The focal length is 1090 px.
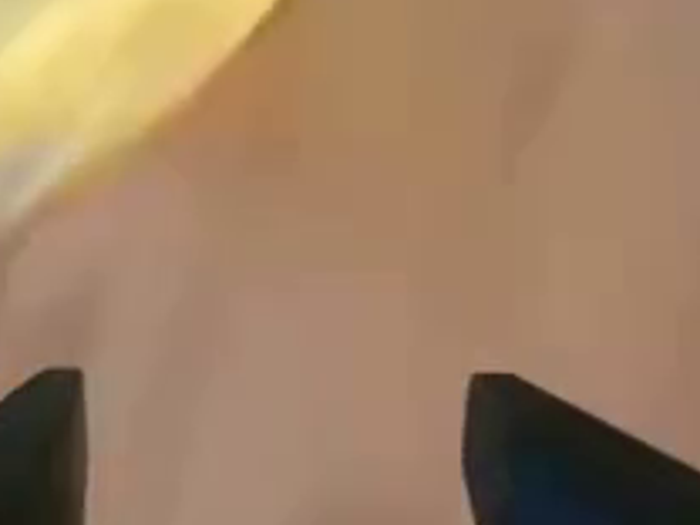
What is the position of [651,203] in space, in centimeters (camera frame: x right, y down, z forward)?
(7.5, -1.5, 29.1)

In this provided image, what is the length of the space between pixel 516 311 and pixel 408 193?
0.053m

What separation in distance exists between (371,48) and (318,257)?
7.4 centimetres

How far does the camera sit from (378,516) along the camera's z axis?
0.950 ft

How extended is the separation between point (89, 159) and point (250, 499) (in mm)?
158

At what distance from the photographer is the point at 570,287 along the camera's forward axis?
11.49 inches

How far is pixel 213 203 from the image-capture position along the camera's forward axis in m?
0.364

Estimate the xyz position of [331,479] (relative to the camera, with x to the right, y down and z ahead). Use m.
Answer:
(-0.006, 0.059, 0.301)

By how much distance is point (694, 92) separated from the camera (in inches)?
11.75

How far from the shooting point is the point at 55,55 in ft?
1.245

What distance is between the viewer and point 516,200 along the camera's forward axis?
1.017 ft

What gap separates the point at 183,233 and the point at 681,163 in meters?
0.158

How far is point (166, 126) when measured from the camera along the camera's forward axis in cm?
39.1

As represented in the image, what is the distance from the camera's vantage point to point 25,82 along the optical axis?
1.255 feet

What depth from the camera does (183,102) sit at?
392 millimetres

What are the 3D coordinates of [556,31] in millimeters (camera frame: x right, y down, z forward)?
(58, -67, 326)
